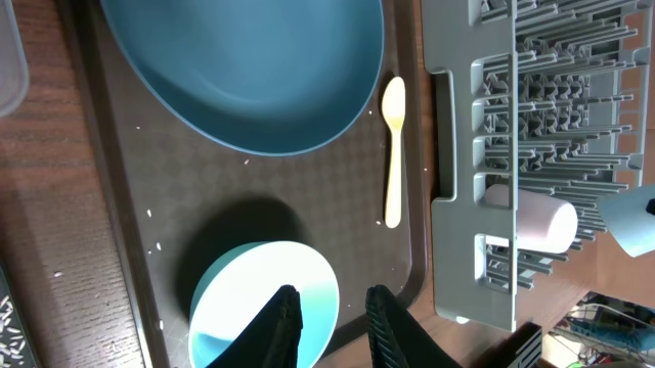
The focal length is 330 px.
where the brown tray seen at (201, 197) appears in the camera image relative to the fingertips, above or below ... above
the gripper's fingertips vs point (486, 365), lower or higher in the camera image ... higher
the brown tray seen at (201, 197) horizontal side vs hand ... left
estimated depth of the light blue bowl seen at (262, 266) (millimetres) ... 272
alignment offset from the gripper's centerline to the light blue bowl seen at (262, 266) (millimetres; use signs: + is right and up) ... (-55, -107)
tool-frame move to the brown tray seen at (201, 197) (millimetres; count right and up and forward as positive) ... (-97, -48, 151)
